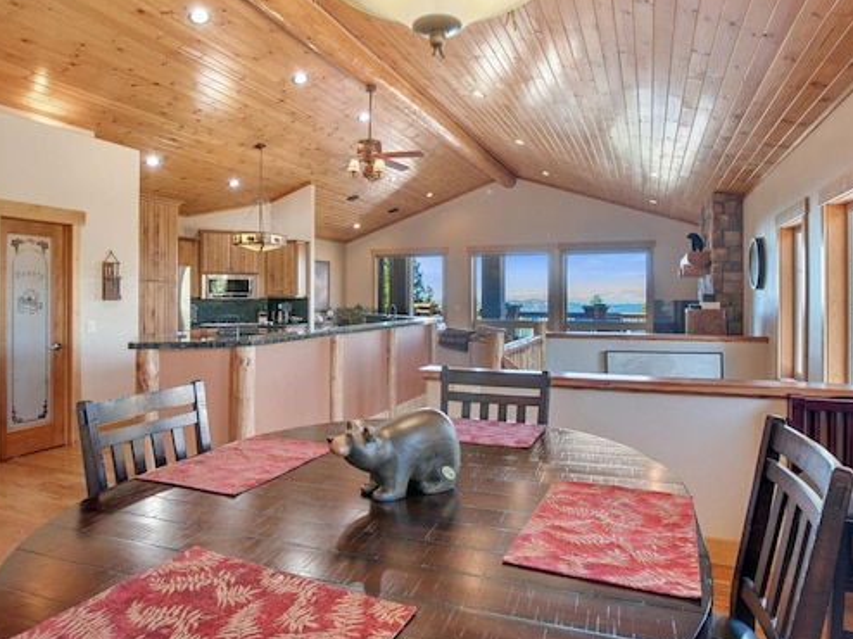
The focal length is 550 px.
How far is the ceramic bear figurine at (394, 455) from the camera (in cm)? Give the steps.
Endpoints: (329, 449), (460, 449)
True size ~ 33.2 cm
Apparent size = 460 - 329 = 131 px
Distance from the camera = focal length * true size / apparent size = 550 * 33.2 / 131 = 139.4 cm
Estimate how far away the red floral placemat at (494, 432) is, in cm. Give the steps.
Endpoints: (455, 427), (543, 433)
True size ~ 32.4 cm
Apparent size = sqrt((543 - 455)**2 + (433 - 427)**2) = 88 px
Distance from the camera = focal length * true size / apparent size = 550 * 32.4 / 88 = 202.5 cm
